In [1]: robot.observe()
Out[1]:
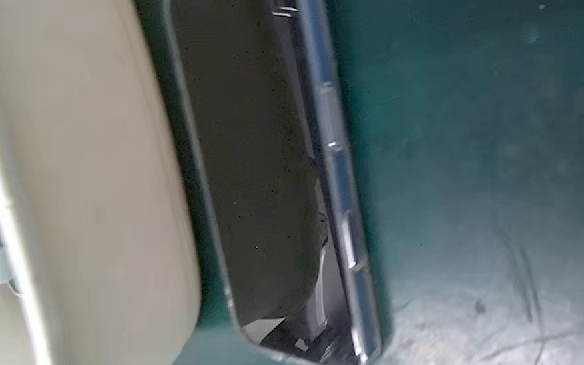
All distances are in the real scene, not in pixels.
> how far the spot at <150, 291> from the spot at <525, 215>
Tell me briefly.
Roughly 0.154m in a straight line.
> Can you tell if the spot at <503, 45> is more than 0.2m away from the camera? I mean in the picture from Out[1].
No.
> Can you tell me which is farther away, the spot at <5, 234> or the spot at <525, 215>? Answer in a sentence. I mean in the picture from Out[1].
The spot at <5, 234> is further.
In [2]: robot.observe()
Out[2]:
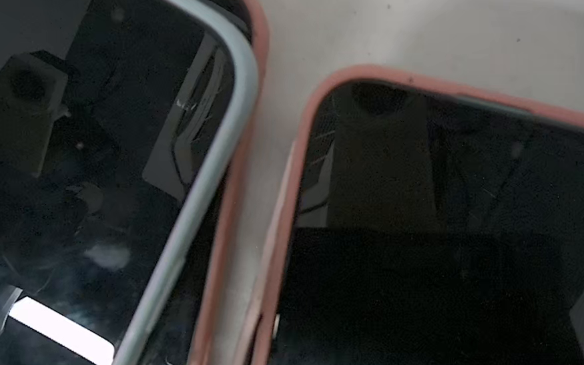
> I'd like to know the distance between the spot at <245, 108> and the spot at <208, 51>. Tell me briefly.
Estimated: 0.013m.
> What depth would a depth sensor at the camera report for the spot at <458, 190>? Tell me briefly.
0.089m from the camera.
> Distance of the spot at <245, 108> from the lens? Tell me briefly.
Depth: 0.095m.
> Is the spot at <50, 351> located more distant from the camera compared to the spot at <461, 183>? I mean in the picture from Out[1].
Yes.
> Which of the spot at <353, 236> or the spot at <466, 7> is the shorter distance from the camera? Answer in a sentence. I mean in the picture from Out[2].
The spot at <353, 236> is the nearer one.
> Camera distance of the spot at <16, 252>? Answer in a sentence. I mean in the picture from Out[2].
It's about 0.104m away.
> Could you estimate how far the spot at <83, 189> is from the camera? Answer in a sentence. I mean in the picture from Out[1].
It's 0.180m away.
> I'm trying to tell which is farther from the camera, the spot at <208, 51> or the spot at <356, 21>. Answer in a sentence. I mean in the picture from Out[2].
That would be the spot at <356, 21>.
